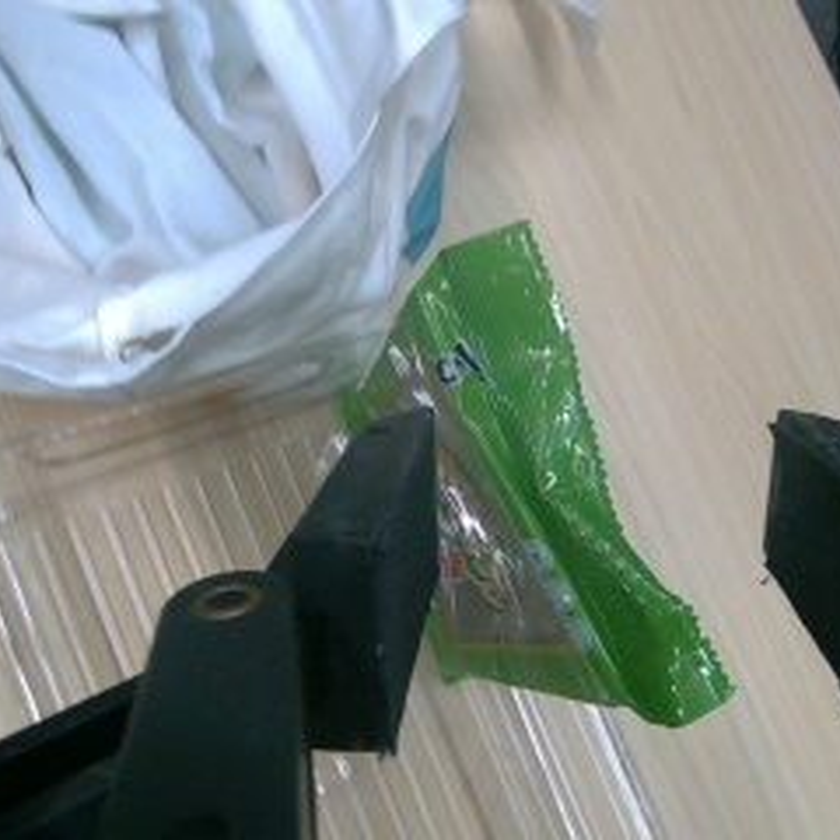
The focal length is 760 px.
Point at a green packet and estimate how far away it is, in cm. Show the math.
Location: (558, 621)
Edge pixels: (415, 289), (596, 703)
Size in pixels = sqrt((596 - 415)**2 + (703 - 289)**2) = 452 px
Actual size ~ 10.4 cm
Depth = focal length * actual size / size in pixels = 760 * 10.4 / 452 = 17.5 cm
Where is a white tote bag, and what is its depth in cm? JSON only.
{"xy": [120, 183], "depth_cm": 26.6}
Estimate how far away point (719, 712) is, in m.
0.33
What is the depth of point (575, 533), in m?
0.17
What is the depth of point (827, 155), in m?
0.43
